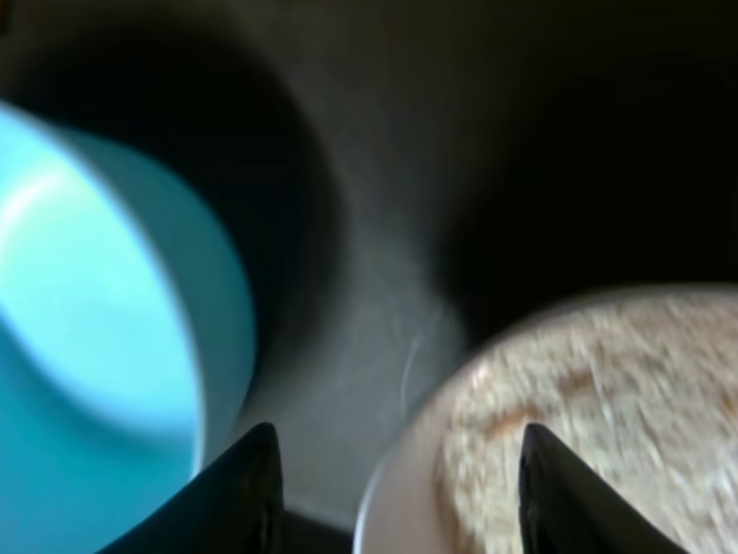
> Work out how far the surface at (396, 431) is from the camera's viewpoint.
15.0 centimetres
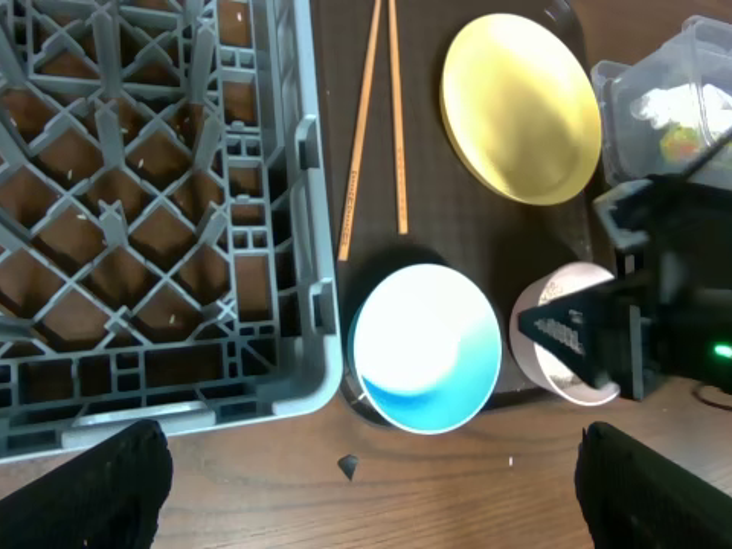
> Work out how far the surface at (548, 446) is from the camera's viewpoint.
44.1 centimetres
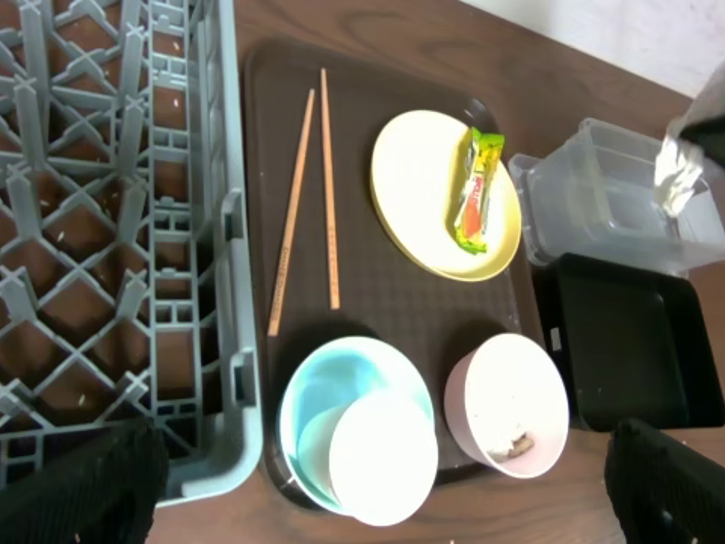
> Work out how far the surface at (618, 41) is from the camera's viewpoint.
74.4 centimetres
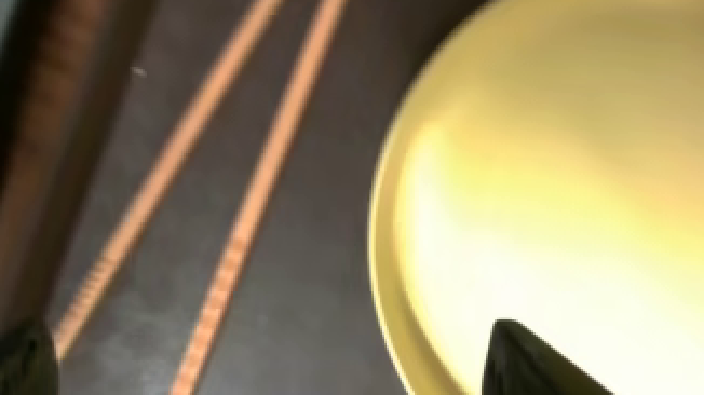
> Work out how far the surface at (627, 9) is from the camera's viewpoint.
24.0 centimetres
